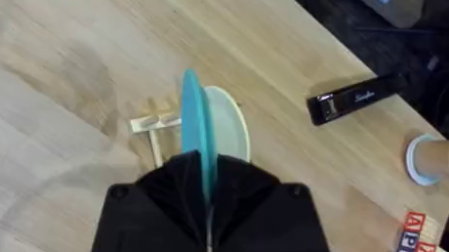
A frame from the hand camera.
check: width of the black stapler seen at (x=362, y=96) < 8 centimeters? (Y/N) Y
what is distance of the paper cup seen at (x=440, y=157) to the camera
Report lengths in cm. 53.2 centimeters
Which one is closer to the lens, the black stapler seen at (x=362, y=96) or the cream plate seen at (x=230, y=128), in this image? the cream plate
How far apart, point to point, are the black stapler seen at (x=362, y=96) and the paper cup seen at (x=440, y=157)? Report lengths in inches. 6.8 inches
